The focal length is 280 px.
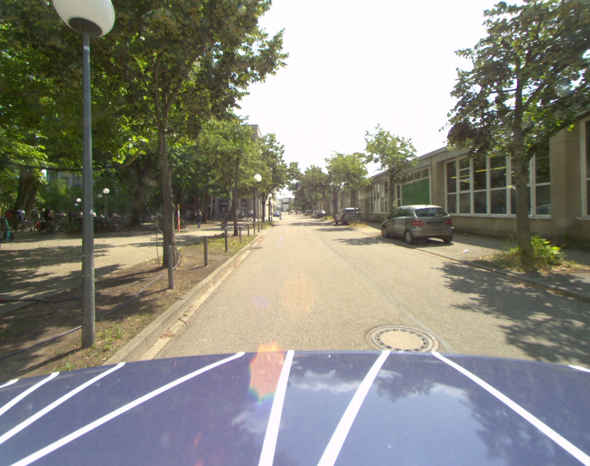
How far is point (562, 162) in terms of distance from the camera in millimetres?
8888

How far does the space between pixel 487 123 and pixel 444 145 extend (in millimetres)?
1228

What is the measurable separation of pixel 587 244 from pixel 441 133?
215 inches

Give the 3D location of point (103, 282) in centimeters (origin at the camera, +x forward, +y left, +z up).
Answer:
(613, 414, -105)

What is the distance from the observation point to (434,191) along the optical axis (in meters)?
16.8

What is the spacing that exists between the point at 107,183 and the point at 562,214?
4953 centimetres

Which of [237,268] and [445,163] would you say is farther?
[445,163]

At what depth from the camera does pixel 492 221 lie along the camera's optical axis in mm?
12728

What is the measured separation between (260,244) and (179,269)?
21.9 ft

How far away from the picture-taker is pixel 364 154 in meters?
16.7

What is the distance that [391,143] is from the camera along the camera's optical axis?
50.4 feet

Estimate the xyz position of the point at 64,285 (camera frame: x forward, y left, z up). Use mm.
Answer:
(6003, 4868, -1082)

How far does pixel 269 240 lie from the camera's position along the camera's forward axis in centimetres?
1555

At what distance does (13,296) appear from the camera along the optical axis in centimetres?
525

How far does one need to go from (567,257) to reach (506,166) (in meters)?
30.3

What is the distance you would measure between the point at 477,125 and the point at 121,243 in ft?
48.6

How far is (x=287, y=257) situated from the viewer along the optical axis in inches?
390

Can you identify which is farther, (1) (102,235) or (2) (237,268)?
(1) (102,235)

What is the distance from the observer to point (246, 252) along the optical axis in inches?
441

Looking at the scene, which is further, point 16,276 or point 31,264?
point 31,264

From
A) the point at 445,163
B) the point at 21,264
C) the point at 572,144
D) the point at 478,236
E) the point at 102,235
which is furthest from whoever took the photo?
the point at 102,235

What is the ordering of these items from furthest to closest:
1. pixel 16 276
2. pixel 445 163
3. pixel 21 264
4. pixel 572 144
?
pixel 445 163
pixel 572 144
pixel 21 264
pixel 16 276

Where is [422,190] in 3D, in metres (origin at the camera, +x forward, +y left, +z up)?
(19.24, -8.74, 2.95)
